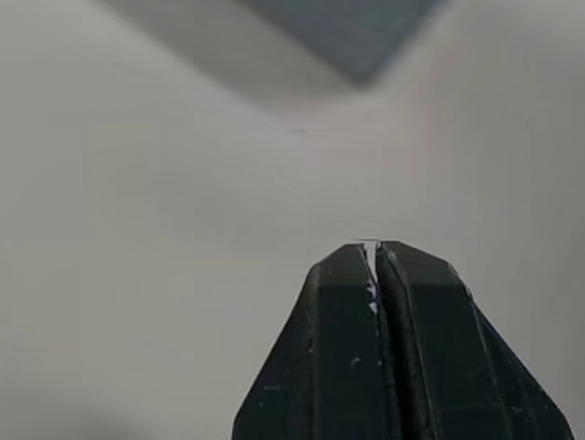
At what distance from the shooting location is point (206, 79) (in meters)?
0.17

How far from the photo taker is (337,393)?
0.06m

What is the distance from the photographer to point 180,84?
0.17 metres

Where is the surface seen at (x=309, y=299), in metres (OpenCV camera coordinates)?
(0.002, 0.009, 0.077)

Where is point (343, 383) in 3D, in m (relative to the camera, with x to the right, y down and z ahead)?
(0.005, 0.015, 0.064)

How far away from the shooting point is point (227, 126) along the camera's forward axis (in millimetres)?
166

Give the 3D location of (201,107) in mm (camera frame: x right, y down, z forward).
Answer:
(-22, -27, 166)

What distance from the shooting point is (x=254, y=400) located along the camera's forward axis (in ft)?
0.22

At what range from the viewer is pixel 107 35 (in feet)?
0.53

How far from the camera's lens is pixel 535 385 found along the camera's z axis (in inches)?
2.64

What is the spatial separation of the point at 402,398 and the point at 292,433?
11 millimetres

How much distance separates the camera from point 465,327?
2.72 inches

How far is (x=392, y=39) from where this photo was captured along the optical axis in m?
0.17
